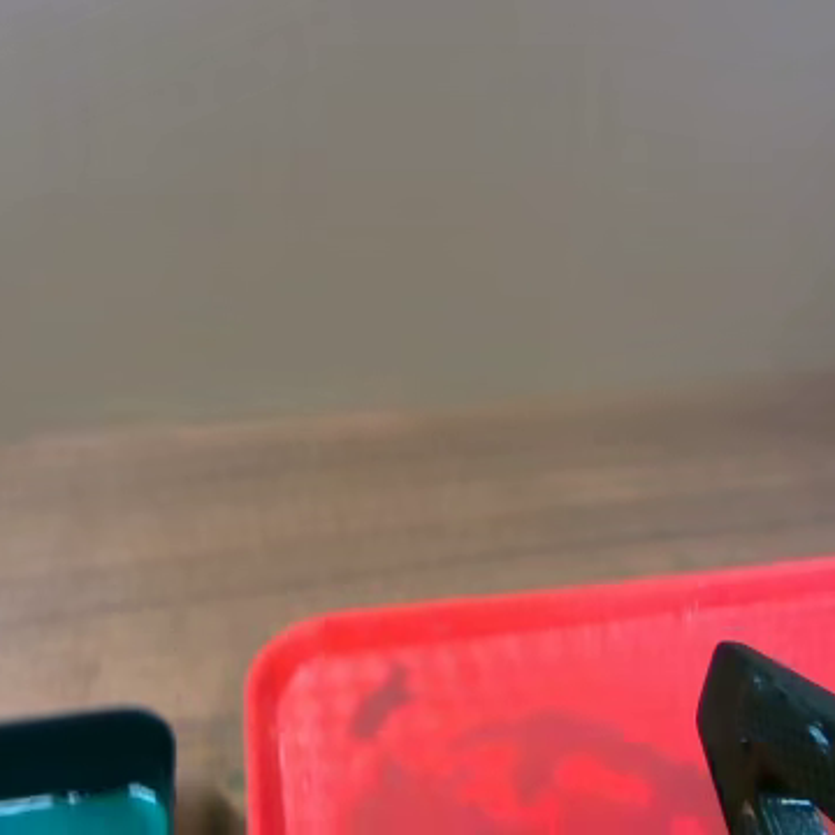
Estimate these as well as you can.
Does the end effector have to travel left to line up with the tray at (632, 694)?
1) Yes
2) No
2)

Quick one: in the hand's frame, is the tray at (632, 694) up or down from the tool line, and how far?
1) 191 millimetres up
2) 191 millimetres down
2)

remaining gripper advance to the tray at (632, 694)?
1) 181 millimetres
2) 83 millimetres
1)

